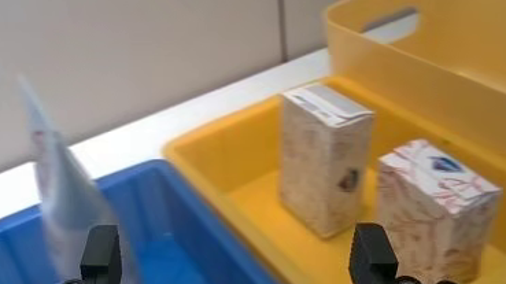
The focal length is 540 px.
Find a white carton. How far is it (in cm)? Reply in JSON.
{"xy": [435, 206], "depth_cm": 28.8}
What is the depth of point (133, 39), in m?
0.550
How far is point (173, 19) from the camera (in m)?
0.565
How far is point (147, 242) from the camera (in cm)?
42.3
